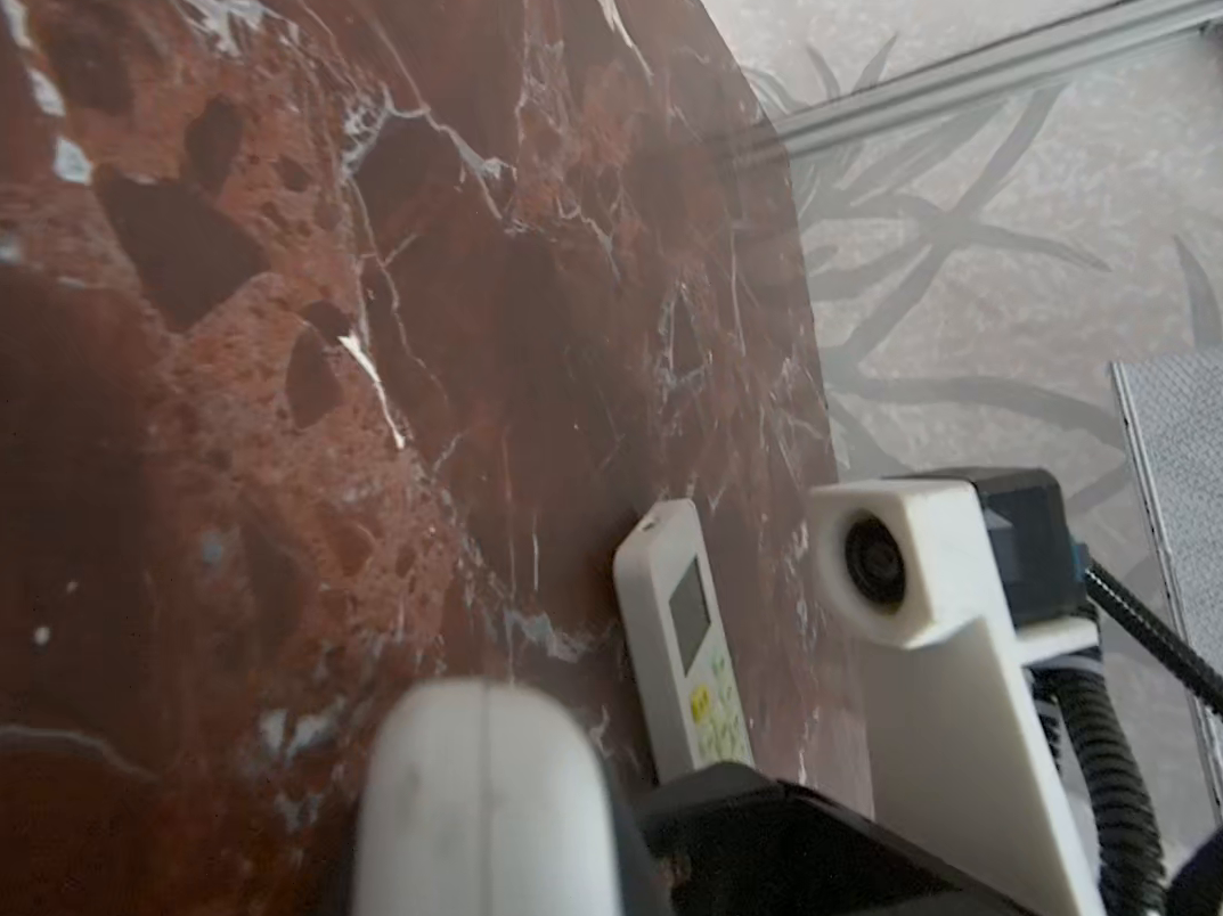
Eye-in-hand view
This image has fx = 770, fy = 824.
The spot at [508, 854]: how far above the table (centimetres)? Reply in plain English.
It's 6.8 cm up.

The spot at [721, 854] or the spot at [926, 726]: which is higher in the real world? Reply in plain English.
It's the spot at [926, 726].

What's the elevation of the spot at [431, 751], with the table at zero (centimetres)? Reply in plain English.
Its height is 6.0 cm.

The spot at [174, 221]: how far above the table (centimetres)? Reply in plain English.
Its height is 0.0 cm.

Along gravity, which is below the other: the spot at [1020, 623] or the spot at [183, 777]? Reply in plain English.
The spot at [183, 777] is lower.

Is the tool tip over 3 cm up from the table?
yes

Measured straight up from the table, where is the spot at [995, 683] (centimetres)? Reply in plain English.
It's 10.1 cm up.

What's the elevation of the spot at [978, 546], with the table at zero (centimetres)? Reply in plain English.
Its height is 10.3 cm.

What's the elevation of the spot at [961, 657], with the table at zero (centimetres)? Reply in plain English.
Its height is 9.6 cm.

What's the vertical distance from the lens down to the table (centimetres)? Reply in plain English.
It's 10.6 cm up.

